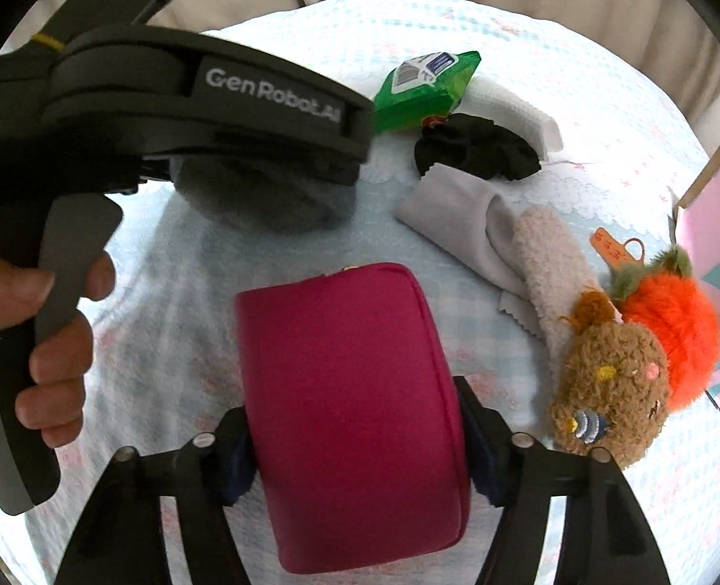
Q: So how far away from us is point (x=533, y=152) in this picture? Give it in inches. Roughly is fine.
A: 6 in.
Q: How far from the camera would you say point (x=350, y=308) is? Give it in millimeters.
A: 93 mm.
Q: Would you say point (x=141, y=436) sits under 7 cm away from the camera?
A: No.
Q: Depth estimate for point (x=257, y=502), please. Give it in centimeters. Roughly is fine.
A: 9 cm.
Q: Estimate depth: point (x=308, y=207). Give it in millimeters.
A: 147 mm.
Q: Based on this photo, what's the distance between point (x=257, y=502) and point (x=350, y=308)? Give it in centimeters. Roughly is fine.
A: 9 cm.
